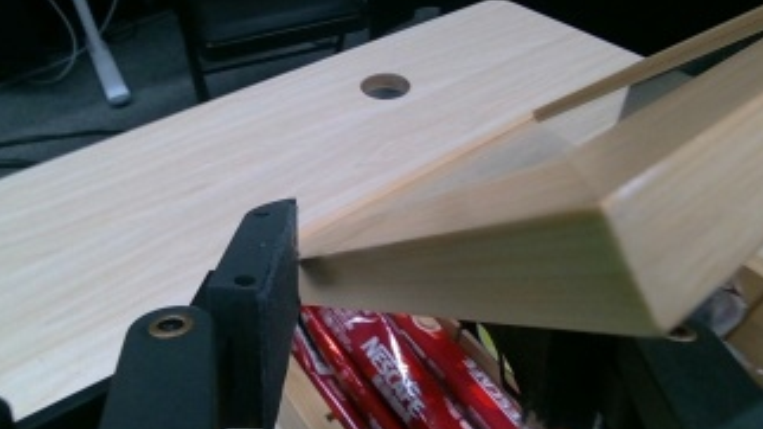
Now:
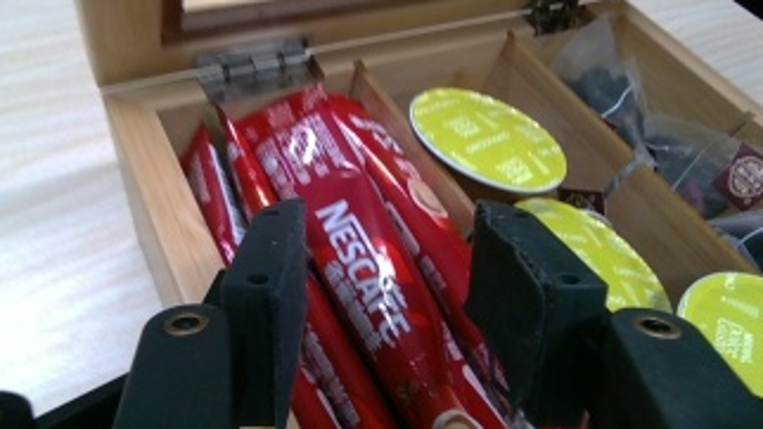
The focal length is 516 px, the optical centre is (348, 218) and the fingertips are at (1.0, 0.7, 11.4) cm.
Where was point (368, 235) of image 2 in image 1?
[392, 355]
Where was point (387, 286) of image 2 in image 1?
[408, 383]
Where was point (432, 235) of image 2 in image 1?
[431, 345]
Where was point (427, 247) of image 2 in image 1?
[429, 353]
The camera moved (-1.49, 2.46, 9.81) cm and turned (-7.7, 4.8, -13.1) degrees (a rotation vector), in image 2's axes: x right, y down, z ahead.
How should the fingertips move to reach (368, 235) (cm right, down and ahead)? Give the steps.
In image 1: (392, 355)
Lens distortion: small
With the camera's turn undone = (392, 355) rotated by (7.7, -4.8, 13.1) degrees = (325, 285)
Shift in y = 285 - 235 = 50 px
Pixels from centre = 285 - 218 = 67 px
Depth = (focal length × move down - pixels from centre × move ahead) / shift = (516 × 2.46 - 67 × 9.81) / 50 = (1269.36 - 657.27) / 50 = 612.09 / 50 = 12.2 cm
Right of the camera = (x - centre x) × depth / focal length = (368 - 348) × 12.2 / 516 = 0.5 cm
Down from the camera = (y - centre y) × depth / focal length = (235 - 218) × 12.2 / 516 = 0.4 cm
From the fingertips = (right, down, depth) - fingertips = (0.5, 0.4, 12.2) - (1.0, 0.7, 11.4) = (-0.5, -0.3, 0.8) cm
If I closed now, would that point be between the fingertips? maybe
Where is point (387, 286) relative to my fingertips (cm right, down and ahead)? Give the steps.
In image 1: (408, 383)
Lens distortion: small
With the camera's turn undone = (408, 383) rotated by (7.7, -4.8, 13.1) degrees = (334, 313)
Shift in x = 334 - 387 = -53 px
Pixels from centre = 334 - 348 = -14 px
Depth = (focal length × move right - pixels from centre × move ahead) / shift = (516 × (-1.49) - (-14) × 9.81) / (-53) = (-768.84 - (-137.34)) / (-53) = -631.5 / (-53) = 11.9 cm
Right of the camera = (x - centre x) × depth / focal length = (387 - 348) × 11.9 / 516 = 0.9 cm
Down from the camera = (y - centre y) × depth / focal length = (286 - 218) × 11.9 / 516 = 1.6 cm
From the fingertips = (right, down, depth) - fingertips = (0.9, 1.6, 11.9) - (1.0, 0.7, 11.4) = (-0.1, 0.9, 0.5) cm
If I closed now, would that point be between the fingertips? yes
